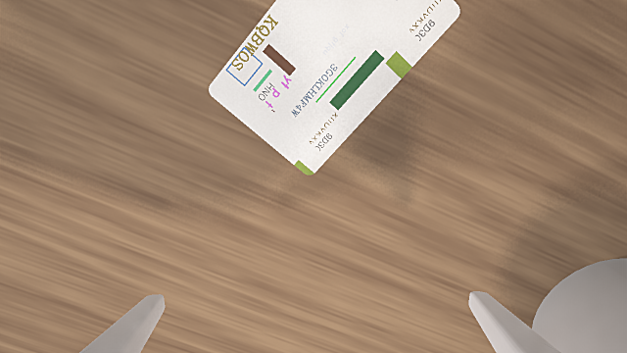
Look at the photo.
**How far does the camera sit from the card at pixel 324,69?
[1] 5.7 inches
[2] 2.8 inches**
1

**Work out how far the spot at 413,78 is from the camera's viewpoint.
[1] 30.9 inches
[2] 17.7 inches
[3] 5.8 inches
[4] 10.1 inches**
3

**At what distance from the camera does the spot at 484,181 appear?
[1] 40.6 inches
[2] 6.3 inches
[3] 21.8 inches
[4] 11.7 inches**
2

